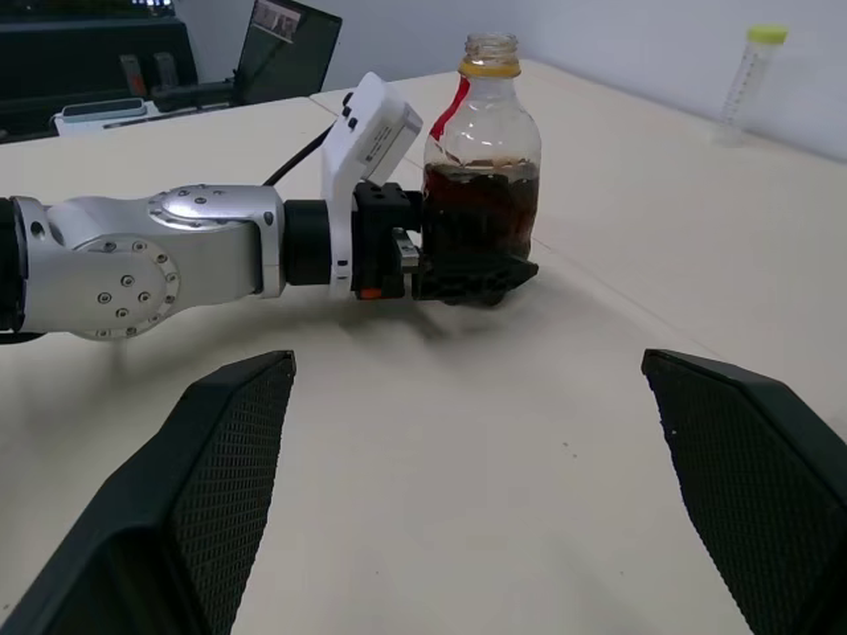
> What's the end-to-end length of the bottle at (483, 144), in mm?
Approximately 111 mm.
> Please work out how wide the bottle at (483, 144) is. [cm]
Approximately 6.2 cm.
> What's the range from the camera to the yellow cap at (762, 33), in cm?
Approximately 51.1 cm.
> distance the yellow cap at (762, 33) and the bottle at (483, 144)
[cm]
Approximately 43.2 cm.
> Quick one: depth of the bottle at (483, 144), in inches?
Approximately 10.7 in.
